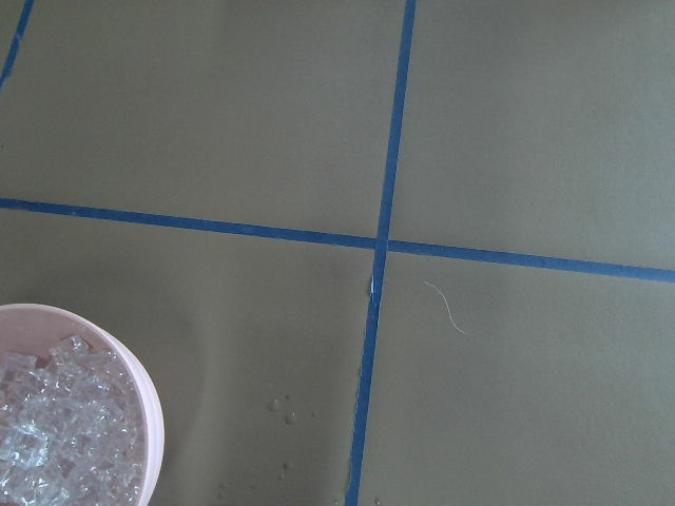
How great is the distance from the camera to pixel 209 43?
49.2 centimetres

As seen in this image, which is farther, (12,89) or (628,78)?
(12,89)

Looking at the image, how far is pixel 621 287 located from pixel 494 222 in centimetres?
11.8

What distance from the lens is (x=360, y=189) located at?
0.45 metres

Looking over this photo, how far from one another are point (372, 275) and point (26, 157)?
35.7cm

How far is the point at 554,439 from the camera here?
15.34 inches

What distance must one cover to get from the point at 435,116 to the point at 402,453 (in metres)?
0.30

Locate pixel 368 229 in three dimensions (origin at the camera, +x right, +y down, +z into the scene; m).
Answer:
(0.027, -0.020, 0.438)

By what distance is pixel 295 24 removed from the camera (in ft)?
1.61

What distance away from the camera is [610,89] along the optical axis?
1.489 ft

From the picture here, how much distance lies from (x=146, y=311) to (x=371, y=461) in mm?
233

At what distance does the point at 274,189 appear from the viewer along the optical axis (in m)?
0.45

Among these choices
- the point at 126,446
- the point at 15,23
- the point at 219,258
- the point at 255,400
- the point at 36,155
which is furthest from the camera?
the point at 15,23

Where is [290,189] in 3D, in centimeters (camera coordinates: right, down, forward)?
(-4.5, -5.8, 45.1)

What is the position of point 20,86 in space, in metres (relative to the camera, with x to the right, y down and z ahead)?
(-0.324, -0.168, 0.494)

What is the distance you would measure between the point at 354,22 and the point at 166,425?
0.42 meters

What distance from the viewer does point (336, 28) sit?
48.6 centimetres

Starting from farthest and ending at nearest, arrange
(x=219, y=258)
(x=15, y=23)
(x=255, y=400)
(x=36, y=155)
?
(x=15, y=23)
(x=36, y=155)
(x=219, y=258)
(x=255, y=400)

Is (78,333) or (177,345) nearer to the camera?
(78,333)

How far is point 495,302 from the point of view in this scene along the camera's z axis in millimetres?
417

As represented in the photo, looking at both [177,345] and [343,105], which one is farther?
[343,105]

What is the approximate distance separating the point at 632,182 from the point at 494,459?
26.8 centimetres

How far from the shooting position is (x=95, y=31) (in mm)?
504
